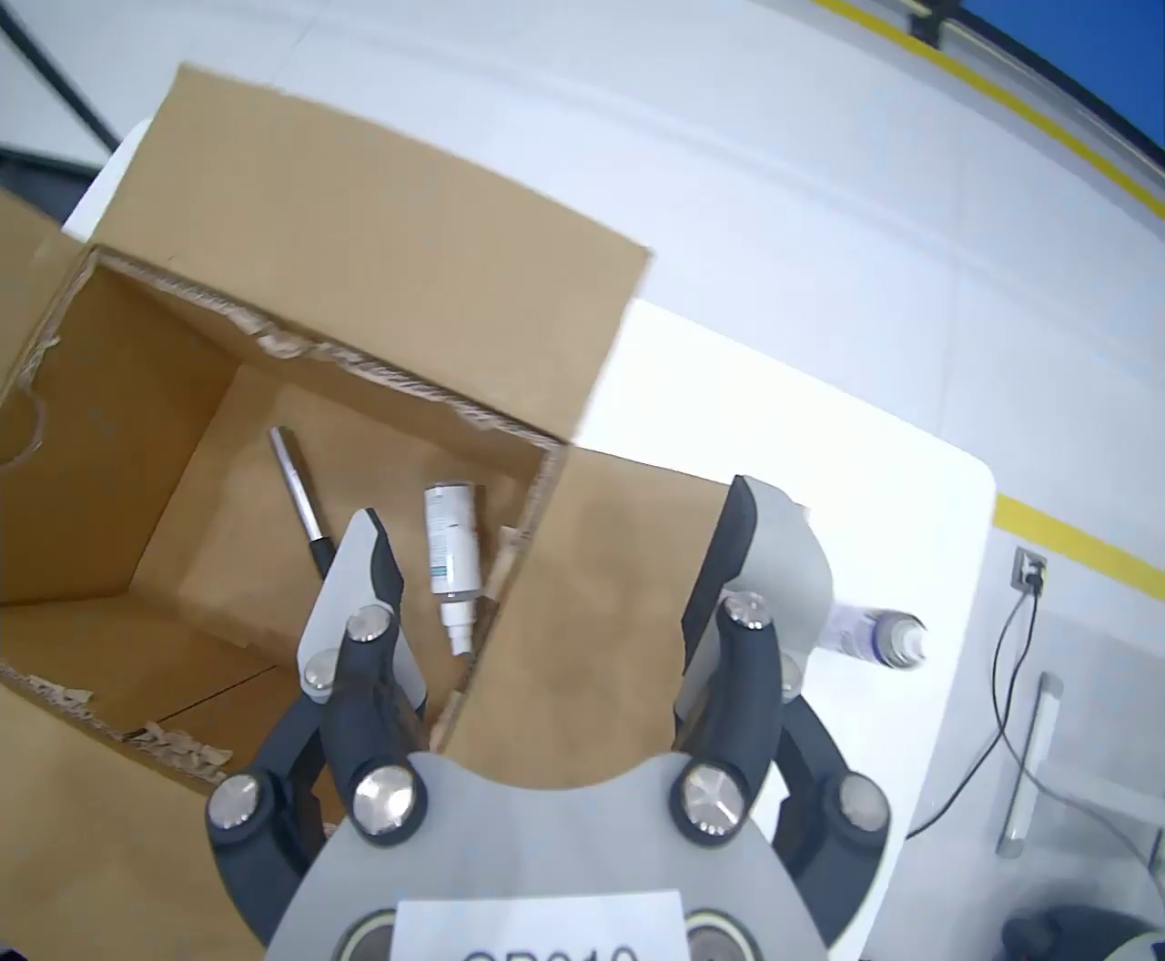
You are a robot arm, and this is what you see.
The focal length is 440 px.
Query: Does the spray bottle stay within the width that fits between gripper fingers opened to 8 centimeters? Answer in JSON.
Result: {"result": true}
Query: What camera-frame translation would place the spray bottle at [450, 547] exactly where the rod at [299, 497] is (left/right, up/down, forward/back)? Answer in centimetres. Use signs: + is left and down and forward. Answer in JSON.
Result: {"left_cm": 12.8, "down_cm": -3.8, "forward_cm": 1.7}
